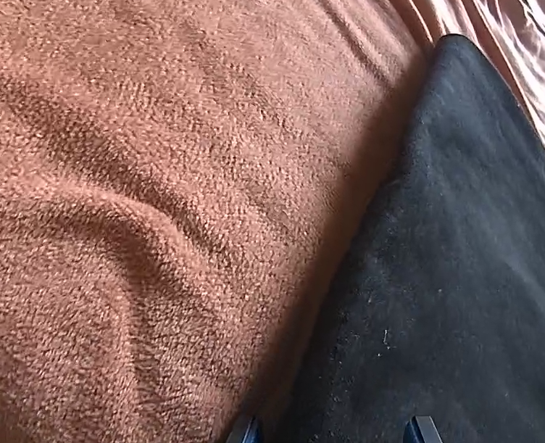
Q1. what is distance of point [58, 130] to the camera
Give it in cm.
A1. 11.1

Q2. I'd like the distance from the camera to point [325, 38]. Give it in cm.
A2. 21.3

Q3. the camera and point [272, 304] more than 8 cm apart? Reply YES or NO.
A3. YES

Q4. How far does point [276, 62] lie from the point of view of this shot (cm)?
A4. 18.0

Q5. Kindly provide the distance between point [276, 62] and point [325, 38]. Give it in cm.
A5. 4.8

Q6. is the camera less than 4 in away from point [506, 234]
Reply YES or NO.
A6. NO

